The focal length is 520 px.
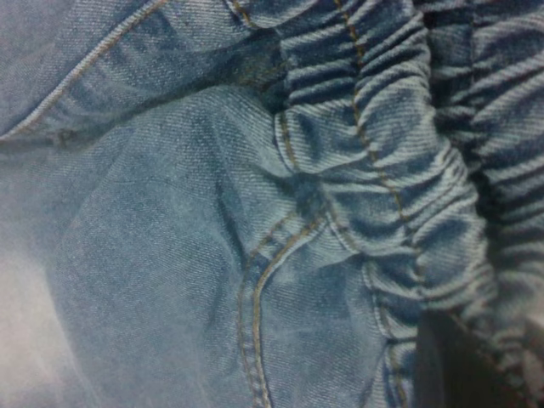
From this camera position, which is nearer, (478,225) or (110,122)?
(478,225)

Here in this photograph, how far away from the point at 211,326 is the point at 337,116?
0.10 m

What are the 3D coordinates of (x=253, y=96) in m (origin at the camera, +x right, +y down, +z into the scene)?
(-0.004, -0.032, 0.148)

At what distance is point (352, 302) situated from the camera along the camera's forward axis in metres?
0.15

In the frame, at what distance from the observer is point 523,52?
0.11 m

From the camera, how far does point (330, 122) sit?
132 mm

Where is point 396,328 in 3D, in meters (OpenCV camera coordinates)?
(0.035, 0.033, 0.142)

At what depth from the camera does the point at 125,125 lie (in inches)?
7.37

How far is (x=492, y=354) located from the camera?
0.12m

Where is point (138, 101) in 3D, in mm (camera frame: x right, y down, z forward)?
(-46, -38, 184)

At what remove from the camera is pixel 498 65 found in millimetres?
114

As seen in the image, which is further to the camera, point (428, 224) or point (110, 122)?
point (110, 122)

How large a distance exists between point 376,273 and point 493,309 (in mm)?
31

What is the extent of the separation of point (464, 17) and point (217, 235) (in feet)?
0.33

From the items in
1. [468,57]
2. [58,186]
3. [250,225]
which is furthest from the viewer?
[58,186]

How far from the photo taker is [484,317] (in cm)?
12.3

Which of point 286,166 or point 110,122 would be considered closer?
point 286,166

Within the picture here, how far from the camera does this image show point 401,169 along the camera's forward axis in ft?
0.41

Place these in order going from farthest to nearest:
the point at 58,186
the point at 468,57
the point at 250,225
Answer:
the point at 58,186
the point at 250,225
the point at 468,57

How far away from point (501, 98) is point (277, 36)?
6.0cm

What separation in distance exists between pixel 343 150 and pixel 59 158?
0.14 metres

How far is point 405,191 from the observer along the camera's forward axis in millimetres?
125

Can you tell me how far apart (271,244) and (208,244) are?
1.25 inches
